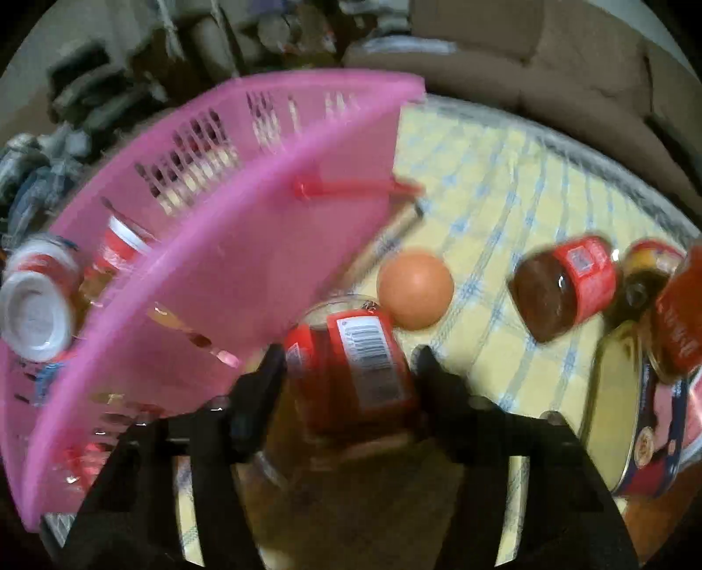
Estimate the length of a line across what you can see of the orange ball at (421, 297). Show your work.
Physical span ≈ 3.9 cm
Edges: (393, 254), (438, 322)
Span in pixels = √((438 − 393)² + (322 − 254)²) = 82 px
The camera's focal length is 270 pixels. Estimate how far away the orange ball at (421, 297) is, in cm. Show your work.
Depth = focal length × physical span ÷ span in pixels = 270 × 3.9 ÷ 82 = 12.8 cm
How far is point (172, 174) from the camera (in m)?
0.200
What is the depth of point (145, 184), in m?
0.181
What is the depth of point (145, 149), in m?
0.166
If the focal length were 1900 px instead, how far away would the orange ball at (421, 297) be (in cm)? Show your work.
Depth = focal length × physical span ÷ span in pixels = 1900 × 3.9 ÷ 82 = 90.4 cm
